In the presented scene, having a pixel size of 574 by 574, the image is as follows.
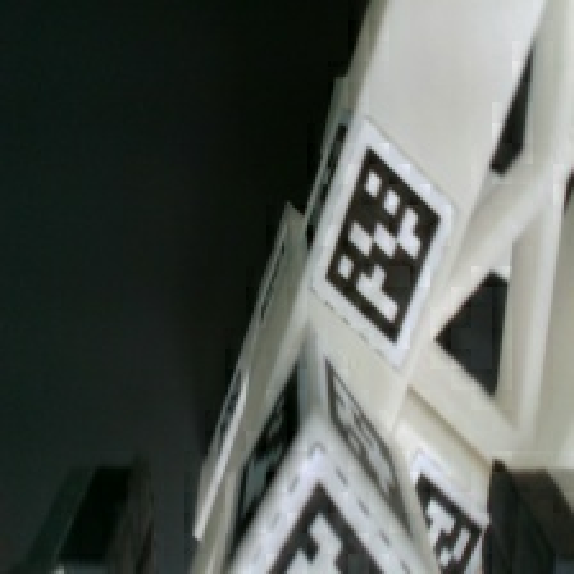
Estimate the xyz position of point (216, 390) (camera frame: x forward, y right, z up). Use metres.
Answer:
(0.207, -0.038, -0.031)

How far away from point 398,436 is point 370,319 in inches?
0.93

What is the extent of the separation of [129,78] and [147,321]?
0.065 m

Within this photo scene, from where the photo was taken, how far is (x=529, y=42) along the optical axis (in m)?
0.088

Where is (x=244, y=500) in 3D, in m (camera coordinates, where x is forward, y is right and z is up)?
(0.081, -0.009, -0.024)

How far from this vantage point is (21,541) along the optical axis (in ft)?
0.712

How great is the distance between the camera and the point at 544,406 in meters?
0.109

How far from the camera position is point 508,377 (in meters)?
0.115

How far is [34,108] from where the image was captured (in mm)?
184

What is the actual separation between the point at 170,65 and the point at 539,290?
0.153m

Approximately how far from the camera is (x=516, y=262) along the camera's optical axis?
114 mm

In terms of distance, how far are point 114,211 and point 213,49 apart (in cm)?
6.4

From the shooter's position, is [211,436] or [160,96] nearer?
[160,96]

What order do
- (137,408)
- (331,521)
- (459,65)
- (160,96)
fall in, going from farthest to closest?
(137,408) > (160,96) > (459,65) > (331,521)

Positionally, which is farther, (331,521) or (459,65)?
(459,65)

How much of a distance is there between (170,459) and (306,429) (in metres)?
0.165

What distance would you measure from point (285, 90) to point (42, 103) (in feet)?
0.362

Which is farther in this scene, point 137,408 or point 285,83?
point 137,408

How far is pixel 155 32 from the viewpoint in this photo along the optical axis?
181 millimetres

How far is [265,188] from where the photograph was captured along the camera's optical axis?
0.192 metres

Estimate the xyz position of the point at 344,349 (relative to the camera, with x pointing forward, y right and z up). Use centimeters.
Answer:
(9.7, 1.3, -0.9)

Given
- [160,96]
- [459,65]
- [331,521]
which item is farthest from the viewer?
[160,96]

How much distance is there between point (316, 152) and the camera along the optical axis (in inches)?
7.48
